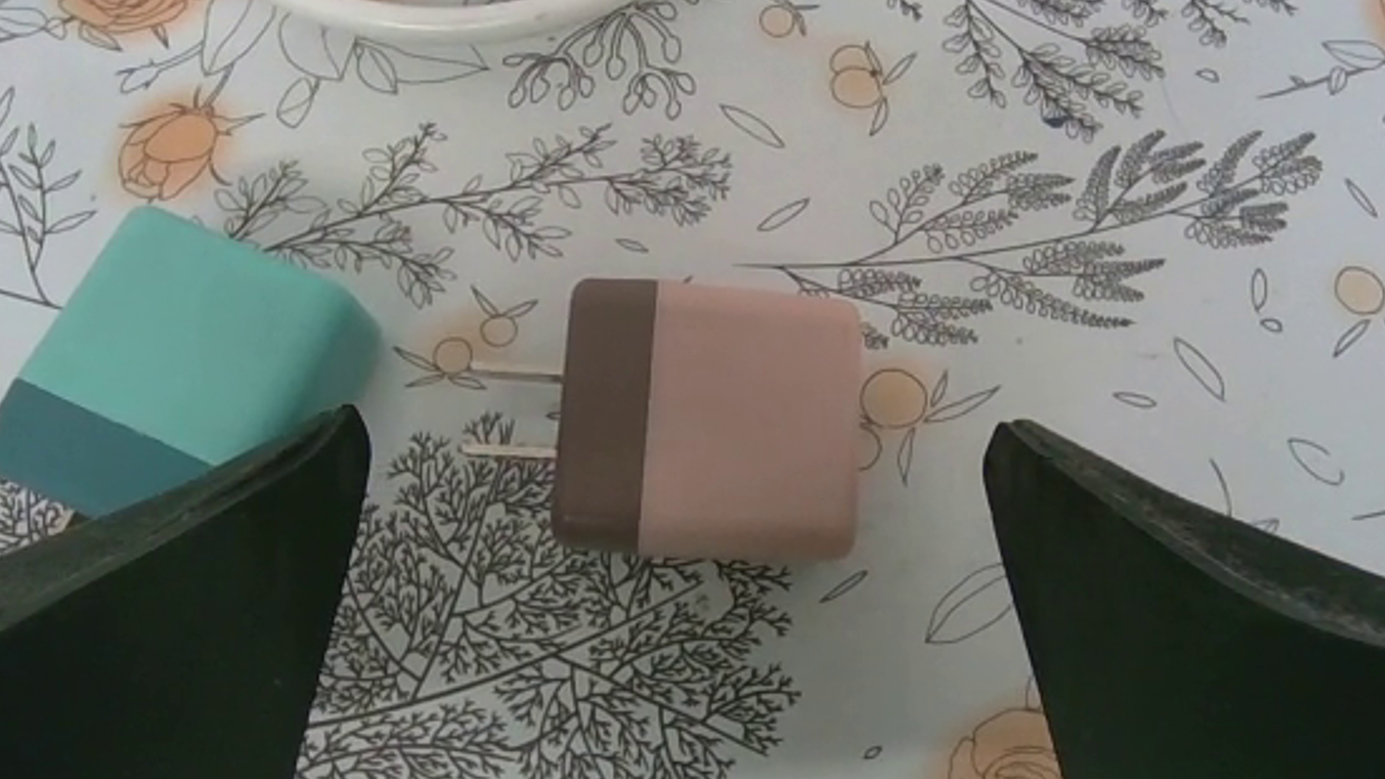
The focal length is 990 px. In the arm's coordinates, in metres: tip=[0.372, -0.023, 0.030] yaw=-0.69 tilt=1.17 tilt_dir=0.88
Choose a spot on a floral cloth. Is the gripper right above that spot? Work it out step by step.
Floral cloth: pixel (1185, 219)
Going straight down, the gripper lands at: (674, 442)
Gap right in the image: about 0.095 m
Gap up in the image: about 0.046 m
Image right, in the arm's axes = (cos(yaw), sin(yaw)) = (cos(-0.69), sin(-0.69)) = (0.771, -0.637)
Image up, in the arm's axes = (-sin(yaw), cos(yaw)) = (0.637, 0.771)
Move = gap right * image right + gap up * image up = 0.095 * (0.771, -0.637) + 0.046 * (0.637, 0.771) = (0.103, -0.025) m
Goal = tip + move = (0.372, -0.023) + (0.103, -0.025) = (0.475, -0.048) m
Length of the move = sqrt(0.103^2 + (-0.025)^2) = 0.106 m
Lined up (within 0.02 m)? 0.106 >= 0.02, so no
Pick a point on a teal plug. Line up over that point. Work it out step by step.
Teal plug: pixel (179, 358)
Going straight down, the gripper lands at: (674, 442)
Gap right in the image: about -0.074 m
Gap up in the image: about 0.011 m
Image right, in the arm's axes = (cos(yaw), sin(yaw)) = (cos(-0.69), sin(-0.69)) = (0.771, -0.637)
Image up, in the arm's axes = (-sin(yaw), cos(yaw)) = (0.637, 0.771)
Move = gap right * image right + gap up * image up = -0.074 * (0.771, -0.637) + 0.011 * (0.637, 0.771) = (-0.050, 0.056) m
Goal = tip + move = (0.372, -0.023) + (-0.050, 0.056) = (0.322, 0.033) m
Length of the move = sqrt((-0.050)^2 + 0.056^2) = 0.075 m
Lined up already (within 0.02 m)? 0.075 >= 0.02, so no
